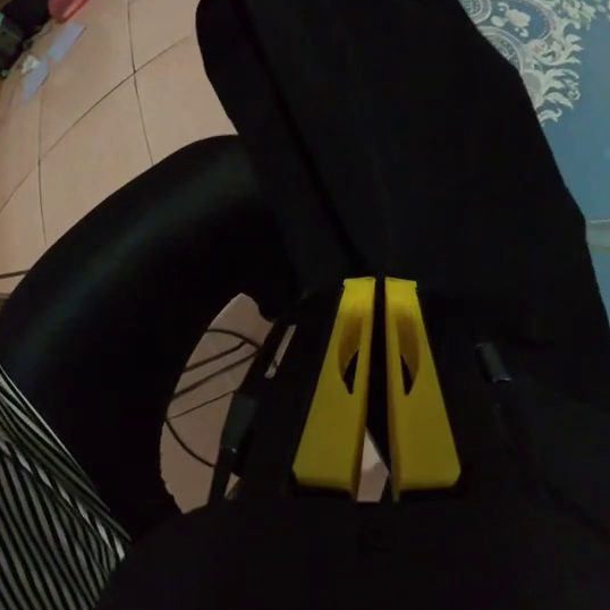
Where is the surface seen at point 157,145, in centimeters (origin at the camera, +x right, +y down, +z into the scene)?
(-57.4, -56.8, 104.7)

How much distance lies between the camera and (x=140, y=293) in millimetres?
297

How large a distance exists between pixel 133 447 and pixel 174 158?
12.45 inches

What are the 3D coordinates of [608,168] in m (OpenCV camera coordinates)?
(0.329, -0.155, 0.221)

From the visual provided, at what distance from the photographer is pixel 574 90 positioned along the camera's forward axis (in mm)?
223

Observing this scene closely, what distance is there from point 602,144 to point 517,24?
18.8 cm

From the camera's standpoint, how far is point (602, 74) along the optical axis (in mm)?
208

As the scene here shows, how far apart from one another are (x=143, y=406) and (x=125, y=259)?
0.543ft

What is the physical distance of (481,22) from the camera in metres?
0.245

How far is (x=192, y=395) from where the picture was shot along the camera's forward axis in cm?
112.6

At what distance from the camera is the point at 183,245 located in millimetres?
302

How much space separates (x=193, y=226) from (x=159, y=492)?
0.309 metres

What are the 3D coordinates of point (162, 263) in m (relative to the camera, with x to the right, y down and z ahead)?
(-0.141, -0.039, 0.299)

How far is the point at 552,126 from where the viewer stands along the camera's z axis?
0.236 m

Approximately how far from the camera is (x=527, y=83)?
0.784 feet

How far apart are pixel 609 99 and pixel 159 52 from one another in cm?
148.1

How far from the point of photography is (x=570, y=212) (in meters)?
0.227

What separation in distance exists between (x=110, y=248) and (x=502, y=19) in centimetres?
51.3
